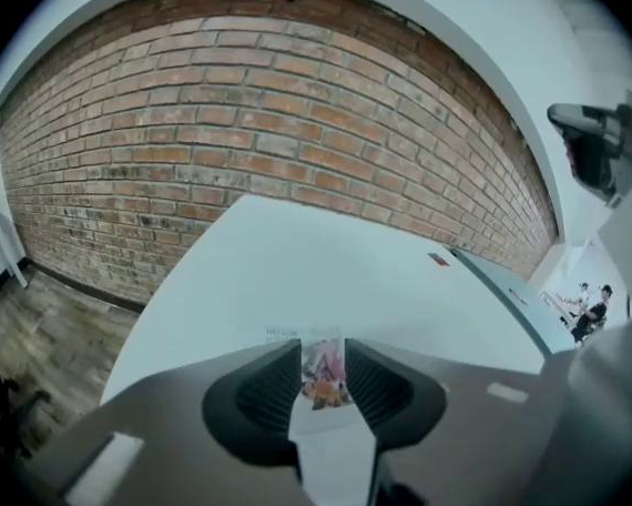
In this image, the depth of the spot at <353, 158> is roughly 441 mm.
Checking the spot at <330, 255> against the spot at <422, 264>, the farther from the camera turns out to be the spot at <422, 264>.
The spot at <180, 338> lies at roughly 122 mm from the camera.
